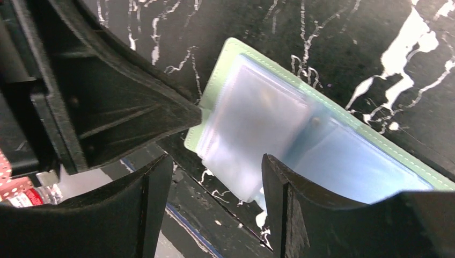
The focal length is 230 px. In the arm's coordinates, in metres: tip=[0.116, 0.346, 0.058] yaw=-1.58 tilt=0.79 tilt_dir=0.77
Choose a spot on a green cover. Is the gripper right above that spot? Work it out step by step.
Green cover: pixel (236, 48)
Where the gripper would land: (244, 141)
Error right in the image ~ -0.011 m
Error up in the image ~ 0.066 m
Image right, in the arm's axes = (cos(yaw), sin(yaw)) = (cos(-1.58), sin(-1.58)) = (-0.009, -1.000)
Image up, in the arm's axes = (-sin(yaw), cos(yaw)) = (1.000, -0.009)
Move = error right * image right + error up * image up = -0.011 * (-0.009, -1.000) + 0.066 * (1.000, -0.009) = (0.066, 0.010) m
Target = tip + move = (0.116, 0.346) + (0.066, 0.010) = (0.182, 0.356) m
Distance to move = sqrt(0.066**2 + 0.010**2) = 0.067 m
Lined up (within 0.02 m)? 0.067 >= 0.02, so no
